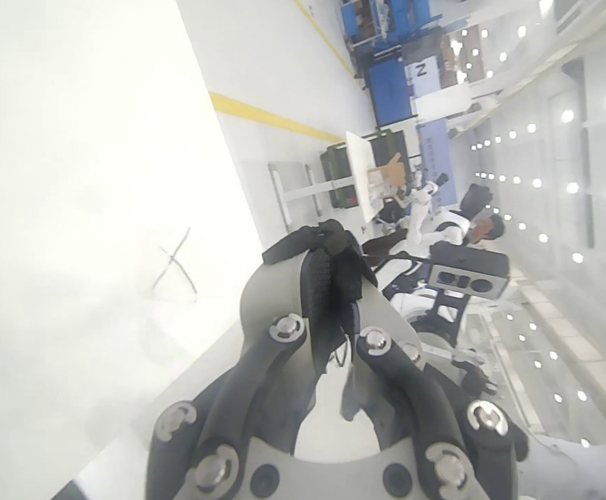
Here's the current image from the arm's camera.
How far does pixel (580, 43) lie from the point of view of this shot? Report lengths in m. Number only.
4.490
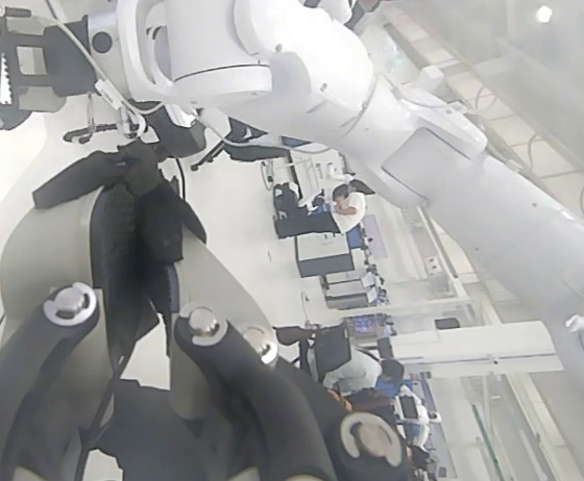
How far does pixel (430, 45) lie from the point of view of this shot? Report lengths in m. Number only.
6.820
